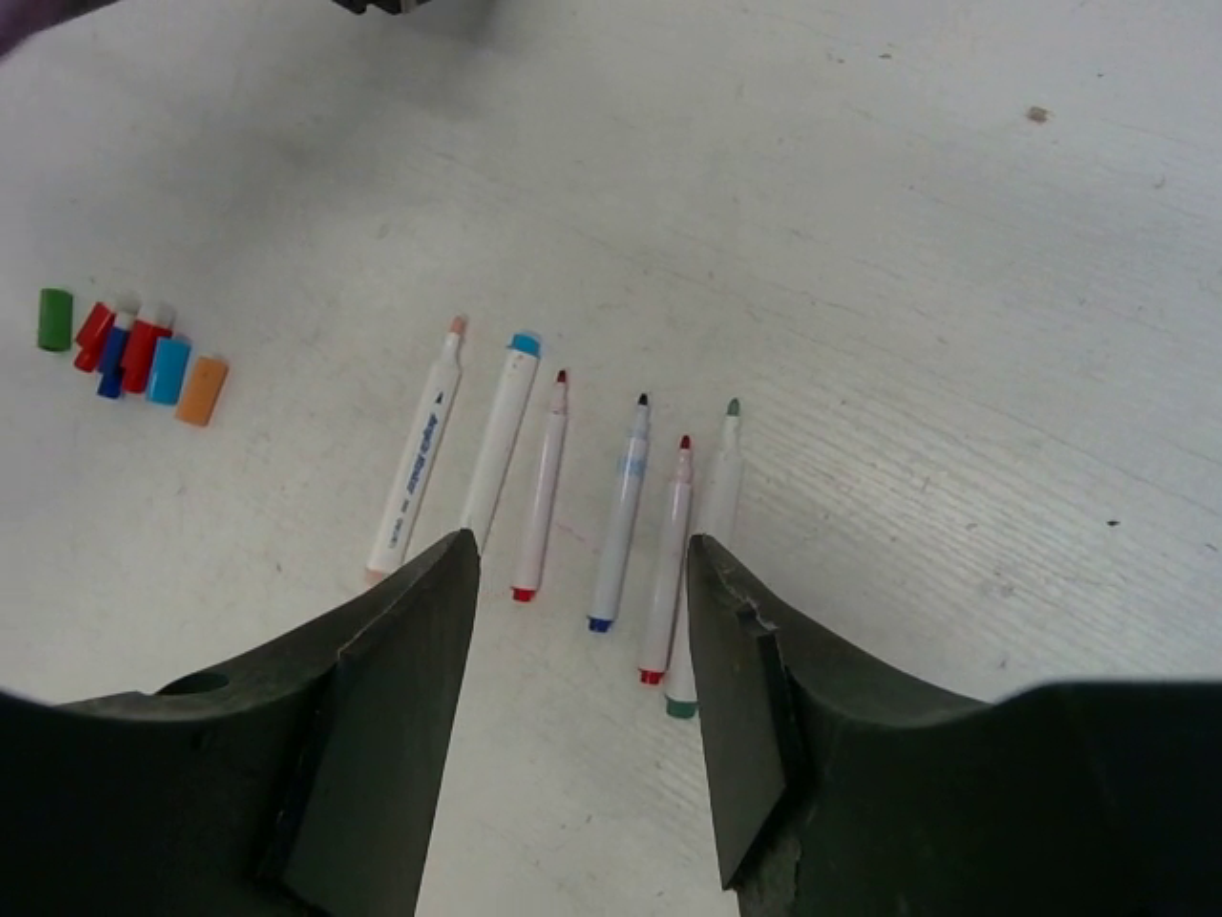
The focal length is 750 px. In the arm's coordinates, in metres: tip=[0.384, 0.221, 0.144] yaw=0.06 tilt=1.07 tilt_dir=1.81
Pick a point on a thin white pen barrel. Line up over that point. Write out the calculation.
Thin white pen barrel: pixel (527, 574)
Spot straight below the gripper: (701, 569)
Gap right in the image ~ -0.064 m
Gap up in the image ~ -0.002 m
Image right, in the arm's axes = (cos(yaw), sin(yaw)) = (cos(0.06), sin(0.06)) = (0.998, 0.060)
Image up, in the arm's axes = (-sin(yaw), cos(yaw)) = (-0.060, 0.998)
Move = gap right * image right + gap up * image up = -0.064 * (0.998, 0.060) + (-0.002) * (-0.060, 0.998) = (-0.064, -0.006) m
New position = tip + move = (0.384, 0.221) + (-0.064, -0.006) = (0.320, 0.215) m
Distance to move = sqrt((-0.064)**2 + (-0.006)**2) = 0.064 m
Lined up before the move (within 0.02 m)? 0.064 >= 0.02, so no
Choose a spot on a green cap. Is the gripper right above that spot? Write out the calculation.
Green cap: pixel (52, 300)
Spot straight below the gripper: (701, 569)
Gap right in the image ~ -0.324 m
Gap up in the image ~ 0.132 m
Image right, in the arm's axes = (cos(yaw), sin(yaw)) = (cos(0.06), sin(0.06)) = (0.998, 0.060)
Image up, in the arm's axes = (-sin(yaw), cos(yaw)) = (-0.060, 0.998)
Move = gap right * image right + gap up * image up = -0.324 * (0.998, 0.060) + 0.132 * (-0.060, 0.998) = (-0.331, 0.112) m
New position = tip + move = (0.384, 0.221) + (-0.331, 0.112) = (0.053, 0.333) m
Distance to move = sqrt((-0.331)**2 + 0.112**2) = 0.349 m
Lined up (within 0.02 m)? 0.349 >= 0.02, so no
